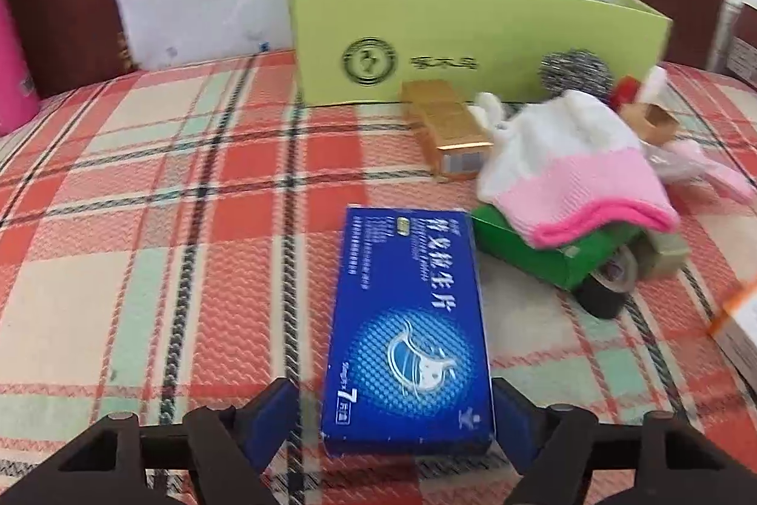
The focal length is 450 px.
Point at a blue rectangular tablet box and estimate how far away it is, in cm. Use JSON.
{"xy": [407, 376], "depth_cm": 13.8}
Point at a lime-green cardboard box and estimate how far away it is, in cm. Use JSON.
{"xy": [377, 18], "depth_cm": 24.4}
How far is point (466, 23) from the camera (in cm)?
25.2
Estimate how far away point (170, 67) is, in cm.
36.3
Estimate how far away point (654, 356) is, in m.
0.17
